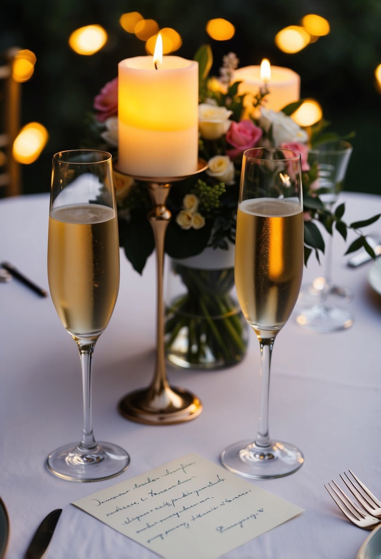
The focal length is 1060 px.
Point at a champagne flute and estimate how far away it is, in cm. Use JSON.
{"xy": [83, 288], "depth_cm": 74.6}
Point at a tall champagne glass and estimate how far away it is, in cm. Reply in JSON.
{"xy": [268, 286], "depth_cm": 75.8}
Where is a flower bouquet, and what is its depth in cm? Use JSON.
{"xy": [215, 208], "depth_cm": 87.0}
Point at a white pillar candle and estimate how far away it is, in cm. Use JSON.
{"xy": [158, 116], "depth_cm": 80.5}
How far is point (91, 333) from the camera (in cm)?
76.5
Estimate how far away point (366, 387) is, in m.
0.88
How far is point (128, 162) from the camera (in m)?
0.82
